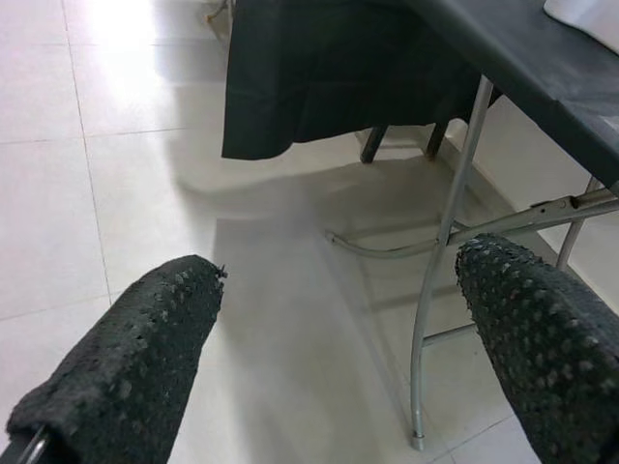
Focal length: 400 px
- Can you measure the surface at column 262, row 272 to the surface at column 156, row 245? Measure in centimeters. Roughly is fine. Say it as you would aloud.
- twenty-five centimetres
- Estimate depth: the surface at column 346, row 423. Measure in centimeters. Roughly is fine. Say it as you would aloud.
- seventy-seven centimetres
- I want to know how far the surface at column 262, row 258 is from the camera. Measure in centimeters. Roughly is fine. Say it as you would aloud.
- ninety-five centimetres
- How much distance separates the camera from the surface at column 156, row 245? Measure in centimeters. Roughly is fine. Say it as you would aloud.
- ninety-one centimetres
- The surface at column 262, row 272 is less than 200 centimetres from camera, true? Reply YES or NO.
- YES
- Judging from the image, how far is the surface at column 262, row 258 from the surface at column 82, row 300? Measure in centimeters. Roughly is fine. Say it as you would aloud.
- thirty-nine centimetres
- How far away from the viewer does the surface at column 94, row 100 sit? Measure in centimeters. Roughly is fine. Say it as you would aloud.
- one hundred eighteen centimetres
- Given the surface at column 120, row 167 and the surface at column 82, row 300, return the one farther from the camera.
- the surface at column 120, row 167
